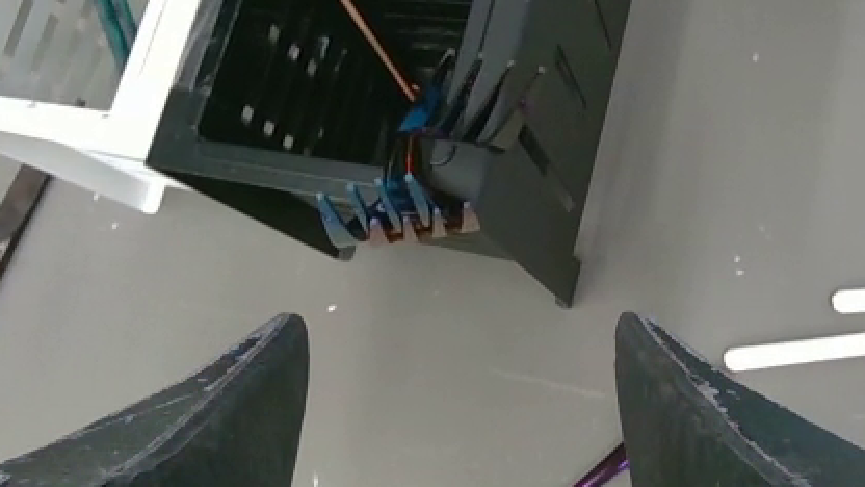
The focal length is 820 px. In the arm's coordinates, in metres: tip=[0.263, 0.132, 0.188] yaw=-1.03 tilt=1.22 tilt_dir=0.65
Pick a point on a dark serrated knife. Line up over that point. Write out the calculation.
Dark serrated knife: at (7, 227)
Where the gripper would land: (603, 419)
Gap right in the image: about -0.302 m
Gap up in the image: about 0.102 m
Image right, in the arm's axes = (cos(yaw), sin(yaw)) = (cos(-1.03), sin(-1.03)) = (0.515, -0.857)
Image up, in the arm's axes = (-sin(yaw), cos(yaw)) = (0.857, 0.515)
Move = gap right * image right + gap up * image up = -0.302 * (0.515, -0.857) + 0.102 * (0.857, 0.515) = (-0.068, 0.311) m
Goal = tip + move = (0.263, 0.132) + (-0.068, 0.311) = (0.195, 0.443) m
Distance to move = sqrt((-0.068)^2 + 0.311^2) = 0.318 m
Lined up to begin with (within 0.02 m)? 0.318 >= 0.02, so no
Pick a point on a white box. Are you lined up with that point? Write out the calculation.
White box: at (19, 78)
Where the gripper would land: (603, 419)
Gap right in the image: about -0.187 m
Gap up in the image: about 0.114 m
Image right, in the arm's axes = (cos(yaw), sin(yaw)) = (cos(-1.03), sin(-1.03)) = (0.515, -0.857)
Image up, in the arm's axes = (-sin(yaw), cos(yaw)) = (0.857, 0.515)
Move = gap right * image right + gap up * image up = -0.187 * (0.515, -0.857) + 0.114 * (0.857, 0.515) = (0.001, 0.219) m
Goal = tip + move = (0.263, 0.132) + (0.001, 0.219) = (0.264, 0.351) m
Distance to move = sqrt(0.001^2 + 0.219^2) = 0.219 m
Lined up (within 0.02 m)? 0.219 >= 0.02, so no
